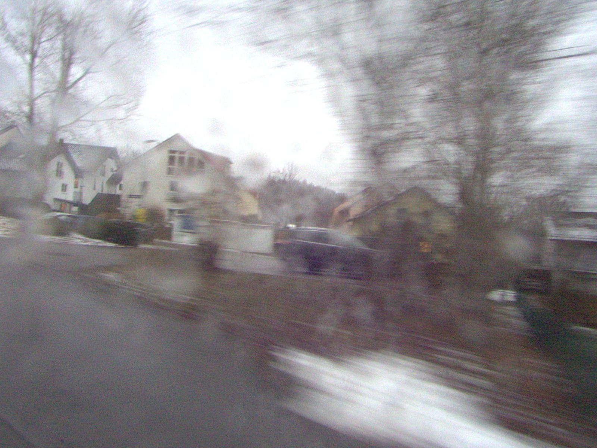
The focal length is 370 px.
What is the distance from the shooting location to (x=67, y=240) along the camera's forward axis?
15.1 m

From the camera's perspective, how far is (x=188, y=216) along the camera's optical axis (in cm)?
1074

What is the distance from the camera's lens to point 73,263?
9479 millimetres

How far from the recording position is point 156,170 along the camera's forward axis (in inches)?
1541

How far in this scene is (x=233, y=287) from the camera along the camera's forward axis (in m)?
7.64

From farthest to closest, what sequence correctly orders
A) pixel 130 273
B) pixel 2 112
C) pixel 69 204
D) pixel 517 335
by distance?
pixel 69 204
pixel 2 112
pixel 517 335
pixel 130 273

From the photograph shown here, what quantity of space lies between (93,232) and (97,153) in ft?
213

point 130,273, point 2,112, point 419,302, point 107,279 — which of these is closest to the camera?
point 107,279

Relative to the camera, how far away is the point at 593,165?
326 inches

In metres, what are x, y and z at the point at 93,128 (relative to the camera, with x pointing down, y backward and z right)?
(-6.35, -25.57, -14.20)

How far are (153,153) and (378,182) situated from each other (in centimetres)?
3773

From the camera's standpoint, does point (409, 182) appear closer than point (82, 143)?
Yes

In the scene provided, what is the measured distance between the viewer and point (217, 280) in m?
8.18

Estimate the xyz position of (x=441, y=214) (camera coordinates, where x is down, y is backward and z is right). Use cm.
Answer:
(-20, -811, 313)

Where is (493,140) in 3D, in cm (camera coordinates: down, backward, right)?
(-69, -320, 168)

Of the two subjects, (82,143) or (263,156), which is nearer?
(263,156)

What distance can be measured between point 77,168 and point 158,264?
54.6 metres

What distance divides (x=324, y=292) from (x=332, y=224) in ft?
180

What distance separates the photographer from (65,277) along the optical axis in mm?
7146

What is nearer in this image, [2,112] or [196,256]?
[196,256]

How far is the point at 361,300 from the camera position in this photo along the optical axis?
22.9 ft

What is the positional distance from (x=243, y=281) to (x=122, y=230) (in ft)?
36.9

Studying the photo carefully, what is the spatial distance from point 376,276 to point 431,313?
3.25 meters
